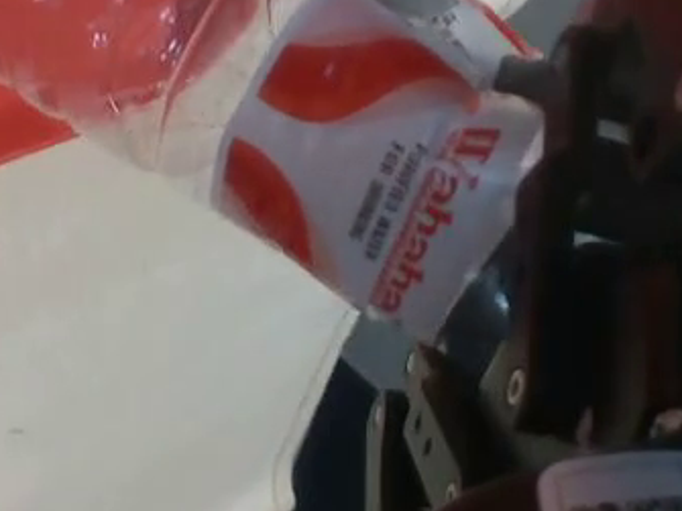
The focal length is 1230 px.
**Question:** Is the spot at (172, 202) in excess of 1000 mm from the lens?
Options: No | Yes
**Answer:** No

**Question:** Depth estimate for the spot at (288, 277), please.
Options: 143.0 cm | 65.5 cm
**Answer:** 65.5 cm

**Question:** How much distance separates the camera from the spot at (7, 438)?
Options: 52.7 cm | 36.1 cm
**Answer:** 52.7 cm

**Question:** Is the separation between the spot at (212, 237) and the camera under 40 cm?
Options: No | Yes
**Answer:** No

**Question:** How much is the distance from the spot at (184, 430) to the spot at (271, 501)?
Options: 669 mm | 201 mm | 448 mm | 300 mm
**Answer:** 201 mm

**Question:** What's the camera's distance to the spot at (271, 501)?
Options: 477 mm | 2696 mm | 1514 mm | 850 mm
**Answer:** 850 mm

